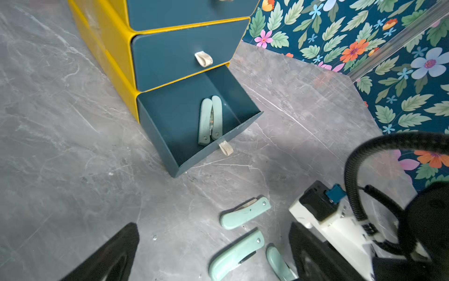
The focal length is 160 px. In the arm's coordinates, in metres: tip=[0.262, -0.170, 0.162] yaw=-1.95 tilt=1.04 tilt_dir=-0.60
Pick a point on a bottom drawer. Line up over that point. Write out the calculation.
Bottom drawer: pixel (169, 105)
Going straight down, the gripper lands at: (178, 235)
Error right in the image ≈ -0.043 m
Error up in the image ≈ 0.200 m
Image right, in the arm's axes = (cos(yaw), sin(yaw)) = (cos(-1.95), sin(-1.95)) = (-0.370, -0.929)
Image up, in the arm's axes = (-sin(yaw), cos(yaw)) = (0.929, -0.370)
Move = error right · image right + error up · image up = -0.043 · (-0.370, -0.929) + 0.200 · (0.929, -0.370) = (0.202, -0.034) m
New position = tip + move = (0.262, -0.170) + (0.202, -0.034) = (0.464, -0.204) m
Length of the move = √(0.202² + (-0.034)²) = 0.205 m
Already lined up (within 0.02 m)? 0.205 ≥ 0.02, so no
